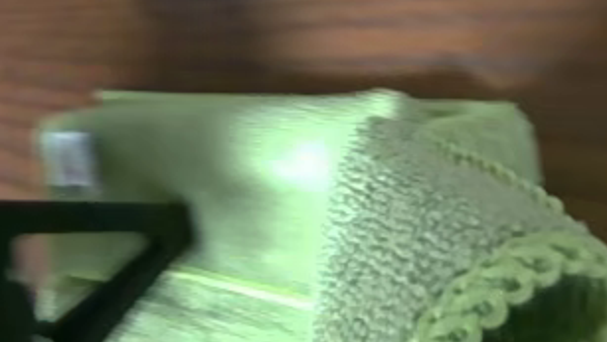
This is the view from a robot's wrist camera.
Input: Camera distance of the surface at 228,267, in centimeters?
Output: Its depth is about 22.0 centimeters.
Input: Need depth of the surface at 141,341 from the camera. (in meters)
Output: Looks like 0.240 meters.
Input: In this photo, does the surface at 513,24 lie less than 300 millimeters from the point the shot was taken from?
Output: yes
